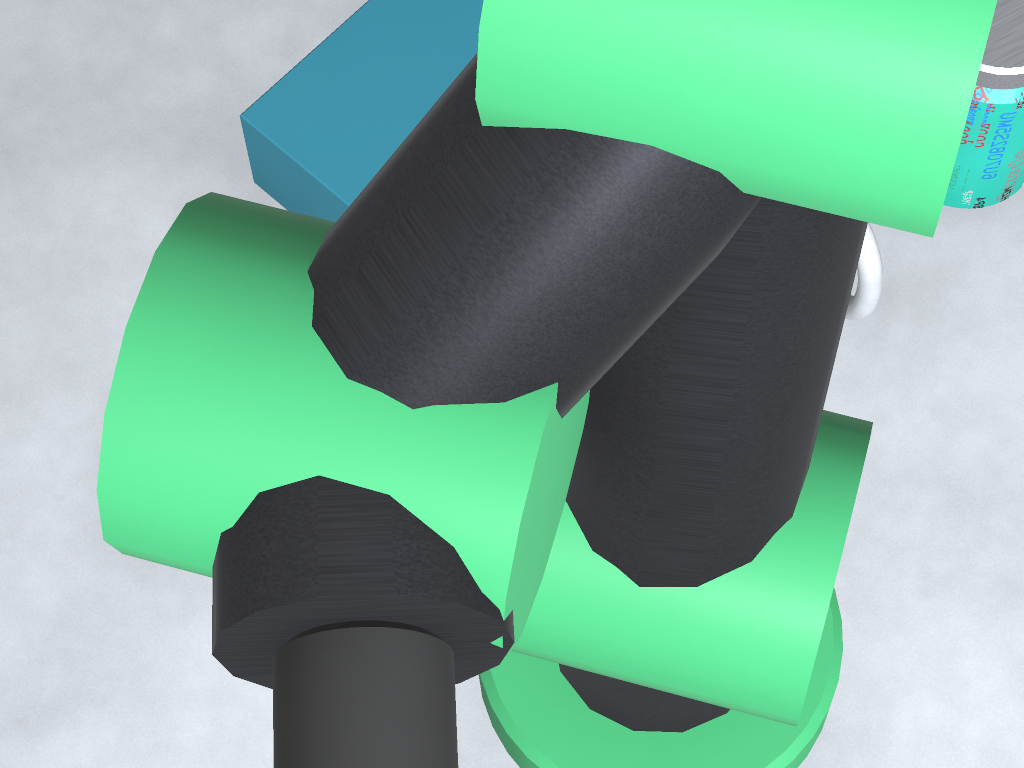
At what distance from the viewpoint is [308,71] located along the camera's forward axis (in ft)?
3.51

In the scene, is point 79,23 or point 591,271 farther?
point 79,23

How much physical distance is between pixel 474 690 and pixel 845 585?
157 mm

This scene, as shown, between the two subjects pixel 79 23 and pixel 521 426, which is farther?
pixel 79 23

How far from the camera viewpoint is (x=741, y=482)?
0.79 meters

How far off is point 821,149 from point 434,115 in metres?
0.12

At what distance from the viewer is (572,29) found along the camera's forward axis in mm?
608

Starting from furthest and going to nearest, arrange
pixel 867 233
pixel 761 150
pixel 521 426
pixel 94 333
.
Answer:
1. pixel 94 333
2. pixel 867 233
3. pixel 521 426
4. pixel 761 150

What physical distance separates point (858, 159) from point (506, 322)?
4.22 inches

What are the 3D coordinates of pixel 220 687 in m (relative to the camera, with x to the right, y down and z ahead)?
(-0.117, 0.122, 1.017)

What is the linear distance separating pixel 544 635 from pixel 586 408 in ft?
0.39

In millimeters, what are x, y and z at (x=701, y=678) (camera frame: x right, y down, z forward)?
(64, 100, 861)

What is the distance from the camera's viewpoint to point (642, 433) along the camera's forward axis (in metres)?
0.77

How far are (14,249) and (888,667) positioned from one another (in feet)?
1.36

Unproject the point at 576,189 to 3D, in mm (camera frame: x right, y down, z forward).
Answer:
(16, -49, 642)

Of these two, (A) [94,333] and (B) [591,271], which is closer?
(B) [591,271]

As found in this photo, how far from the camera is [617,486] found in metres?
0.80

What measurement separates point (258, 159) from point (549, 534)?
1.225 ft

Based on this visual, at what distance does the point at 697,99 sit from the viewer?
2.005 ft

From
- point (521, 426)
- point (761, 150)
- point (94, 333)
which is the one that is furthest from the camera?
point (94, 333)

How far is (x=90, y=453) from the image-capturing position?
1.06 m

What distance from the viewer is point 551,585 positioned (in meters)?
0.85

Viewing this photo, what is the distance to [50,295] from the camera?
3.585 ft
